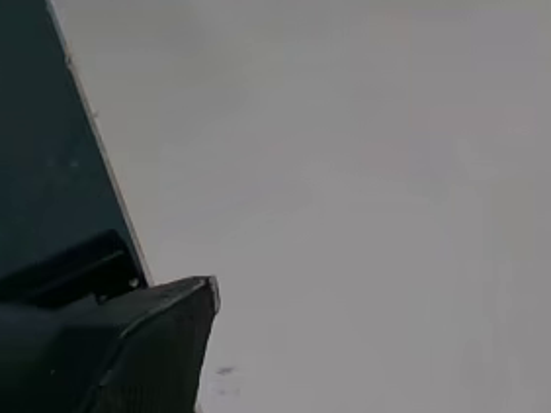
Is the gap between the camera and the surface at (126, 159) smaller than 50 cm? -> yes
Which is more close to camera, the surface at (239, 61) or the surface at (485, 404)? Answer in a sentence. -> It looks like the surface at (485, 404) is nearer.
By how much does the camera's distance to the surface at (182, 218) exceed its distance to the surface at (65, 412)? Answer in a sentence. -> The surface at (182, 218) is 18.5 cm farther back.
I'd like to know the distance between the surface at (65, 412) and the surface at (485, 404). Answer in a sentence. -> The distance is about 15.2 cm.
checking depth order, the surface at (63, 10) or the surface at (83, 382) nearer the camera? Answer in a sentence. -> That would be the surface at (83, 382).
